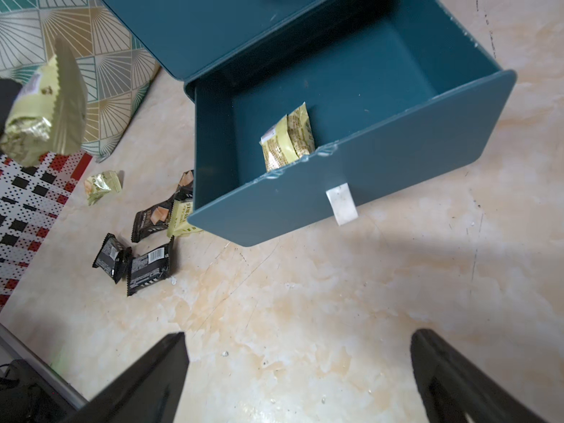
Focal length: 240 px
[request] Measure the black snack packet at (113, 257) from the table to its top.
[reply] I'd say 2.2 cm.
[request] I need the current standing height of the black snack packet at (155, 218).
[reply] It stands 1.8 cm high.
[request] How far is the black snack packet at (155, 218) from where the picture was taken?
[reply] It's 36.6 cm away.
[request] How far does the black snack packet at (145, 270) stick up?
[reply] Its top is 1.6 cm up.
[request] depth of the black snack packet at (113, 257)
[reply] The black snack packet at (113, 257) sits about 36.4 cm away.
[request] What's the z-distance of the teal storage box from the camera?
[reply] 20.2 cm.
